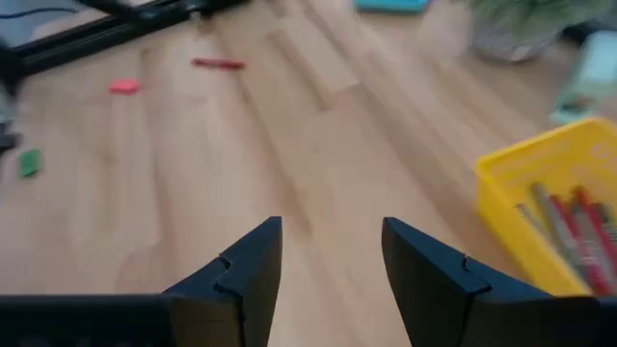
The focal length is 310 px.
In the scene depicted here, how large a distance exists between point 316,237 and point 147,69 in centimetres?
38.9

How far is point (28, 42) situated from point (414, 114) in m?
0.647

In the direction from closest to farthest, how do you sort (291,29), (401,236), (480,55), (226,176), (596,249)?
(401,236) < (596,249) < (226,176) < (480,55) < (291,29)

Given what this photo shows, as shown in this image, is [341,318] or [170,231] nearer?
[341,318]

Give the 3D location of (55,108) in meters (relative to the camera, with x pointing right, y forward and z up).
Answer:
(-0.373, 0.461, 0.100)

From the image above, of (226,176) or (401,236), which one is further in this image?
(226,176)

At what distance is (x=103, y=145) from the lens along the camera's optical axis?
398 millimetres

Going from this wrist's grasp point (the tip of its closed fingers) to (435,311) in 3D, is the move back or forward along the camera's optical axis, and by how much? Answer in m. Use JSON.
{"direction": "back", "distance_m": 0.036}

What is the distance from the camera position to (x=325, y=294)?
0.255m

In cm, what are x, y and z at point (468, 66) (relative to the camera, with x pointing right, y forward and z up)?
(19.6, 38.1, 13.3)

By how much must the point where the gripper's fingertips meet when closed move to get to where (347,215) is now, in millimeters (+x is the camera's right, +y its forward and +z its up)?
(27, 183, -18)

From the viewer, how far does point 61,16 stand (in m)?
0.611

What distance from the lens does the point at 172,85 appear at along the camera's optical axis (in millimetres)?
448

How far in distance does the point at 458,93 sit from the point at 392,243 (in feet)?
1.061

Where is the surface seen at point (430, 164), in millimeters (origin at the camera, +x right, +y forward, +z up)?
(122, 311, 12)

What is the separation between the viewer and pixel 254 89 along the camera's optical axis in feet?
1.364

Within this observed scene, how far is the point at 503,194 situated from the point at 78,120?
1.690 ft

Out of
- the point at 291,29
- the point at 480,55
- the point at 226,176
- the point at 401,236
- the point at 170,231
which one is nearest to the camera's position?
the point at 401,236

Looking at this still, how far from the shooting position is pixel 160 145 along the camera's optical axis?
38.2 cm

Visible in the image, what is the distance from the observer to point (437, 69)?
0.386 metres

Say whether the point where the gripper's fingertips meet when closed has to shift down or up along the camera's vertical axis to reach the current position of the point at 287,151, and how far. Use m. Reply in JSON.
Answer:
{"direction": "up", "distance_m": 0.045}

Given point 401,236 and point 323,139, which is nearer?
point 401,236

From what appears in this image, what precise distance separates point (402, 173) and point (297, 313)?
0.536 ft

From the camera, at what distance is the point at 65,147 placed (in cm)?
40.7

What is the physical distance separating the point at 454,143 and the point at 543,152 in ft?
0.266

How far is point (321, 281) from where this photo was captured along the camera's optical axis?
0.858 feet

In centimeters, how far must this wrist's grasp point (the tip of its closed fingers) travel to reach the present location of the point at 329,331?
16.4
